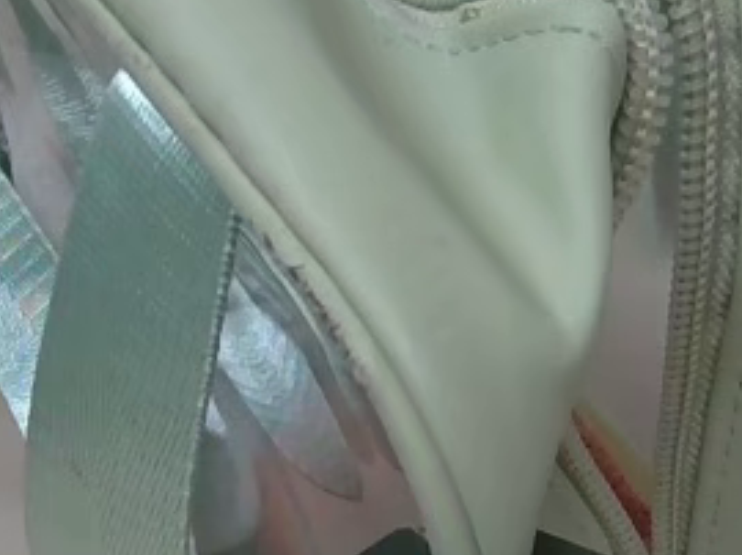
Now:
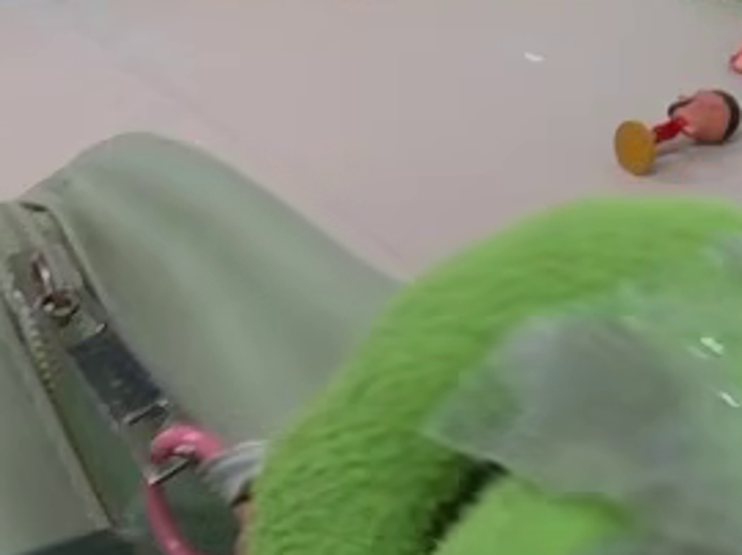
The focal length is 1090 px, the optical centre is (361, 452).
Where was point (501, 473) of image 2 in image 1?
moved
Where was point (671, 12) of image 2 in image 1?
out of view
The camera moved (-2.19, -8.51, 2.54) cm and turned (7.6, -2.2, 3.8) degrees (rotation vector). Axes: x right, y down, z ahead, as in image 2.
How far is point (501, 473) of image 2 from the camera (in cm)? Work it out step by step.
Match in image 1: it moved, so can't triangulate
Depth by eye ~ 8.0 cm
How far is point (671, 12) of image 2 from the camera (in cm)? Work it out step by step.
Match in image 1: out of view, so can't triangulate
Depth by eye ~ 60.7 cm
